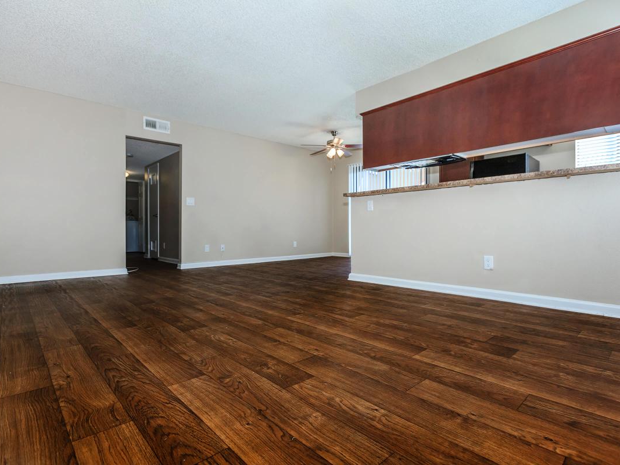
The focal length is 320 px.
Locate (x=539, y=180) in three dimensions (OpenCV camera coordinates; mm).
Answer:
(1930, -436, 2661)

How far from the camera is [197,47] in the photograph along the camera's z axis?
10.5 ft

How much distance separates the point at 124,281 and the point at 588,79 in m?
5.16

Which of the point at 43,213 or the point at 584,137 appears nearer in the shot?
the point at 584,137

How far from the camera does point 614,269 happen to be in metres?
2.30

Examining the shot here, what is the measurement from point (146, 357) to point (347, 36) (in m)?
3.12

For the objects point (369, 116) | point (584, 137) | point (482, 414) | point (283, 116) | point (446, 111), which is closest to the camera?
point (482, 414)

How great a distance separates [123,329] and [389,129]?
10.8 ft

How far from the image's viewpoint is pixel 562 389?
1223 millimetres

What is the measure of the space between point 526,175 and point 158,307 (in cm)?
325

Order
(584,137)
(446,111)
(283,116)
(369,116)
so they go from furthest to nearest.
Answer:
(283,116) → (369,116) → (446,111) → (584,137)

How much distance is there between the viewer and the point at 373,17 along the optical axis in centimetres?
278

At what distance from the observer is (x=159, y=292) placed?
3294 mm

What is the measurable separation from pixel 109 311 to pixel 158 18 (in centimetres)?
249

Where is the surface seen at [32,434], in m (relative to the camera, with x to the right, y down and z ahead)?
(-0.83, 0.60, 0.96)

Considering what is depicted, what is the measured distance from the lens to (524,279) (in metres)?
2.70

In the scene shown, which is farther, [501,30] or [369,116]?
[369,116]

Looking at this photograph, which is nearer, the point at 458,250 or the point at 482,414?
the point at 482,414

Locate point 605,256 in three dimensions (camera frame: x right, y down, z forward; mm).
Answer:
(2192, 175, 2340)

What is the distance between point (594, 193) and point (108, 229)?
219 inches

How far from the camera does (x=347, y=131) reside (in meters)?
6.02

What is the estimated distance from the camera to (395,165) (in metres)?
3.76

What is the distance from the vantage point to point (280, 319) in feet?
7.34
